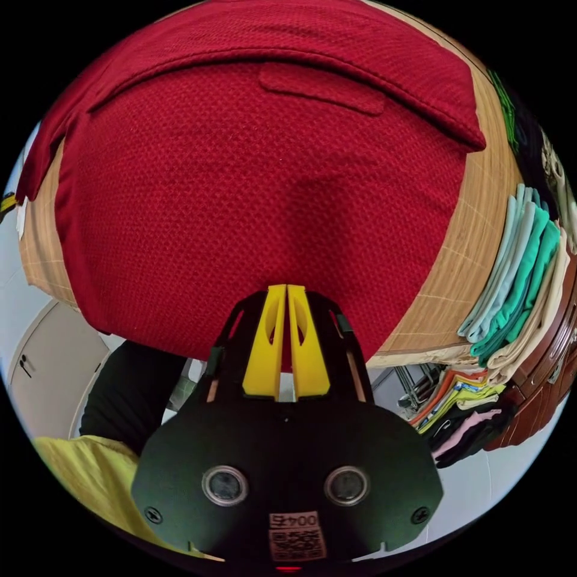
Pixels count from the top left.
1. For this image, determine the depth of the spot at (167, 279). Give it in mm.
Around 154 millimetres.
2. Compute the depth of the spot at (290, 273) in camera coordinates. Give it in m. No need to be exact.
Around 0.16 metres.
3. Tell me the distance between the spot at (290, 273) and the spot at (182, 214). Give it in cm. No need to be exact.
Around 11 centimetres.
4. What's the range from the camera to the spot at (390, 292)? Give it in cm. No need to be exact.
Around 17 centimetres.
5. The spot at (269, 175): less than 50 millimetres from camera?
Nope.
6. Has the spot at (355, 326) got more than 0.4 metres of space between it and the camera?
Nope.
